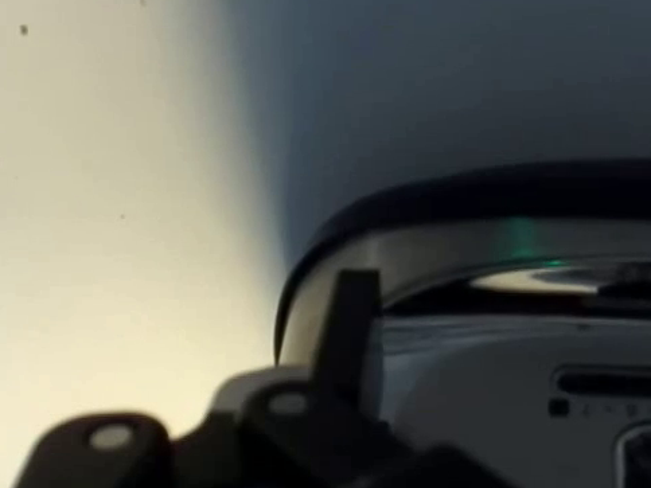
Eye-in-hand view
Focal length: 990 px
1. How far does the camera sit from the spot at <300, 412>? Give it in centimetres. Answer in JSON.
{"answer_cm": 11.6}
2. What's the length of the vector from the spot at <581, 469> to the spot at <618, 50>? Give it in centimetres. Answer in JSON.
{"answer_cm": 7.6}
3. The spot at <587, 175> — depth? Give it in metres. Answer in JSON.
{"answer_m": 0.192}
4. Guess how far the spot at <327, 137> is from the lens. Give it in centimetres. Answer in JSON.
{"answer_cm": 20.5}
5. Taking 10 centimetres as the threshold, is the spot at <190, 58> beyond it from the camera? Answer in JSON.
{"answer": true}
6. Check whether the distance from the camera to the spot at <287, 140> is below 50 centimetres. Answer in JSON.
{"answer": true}
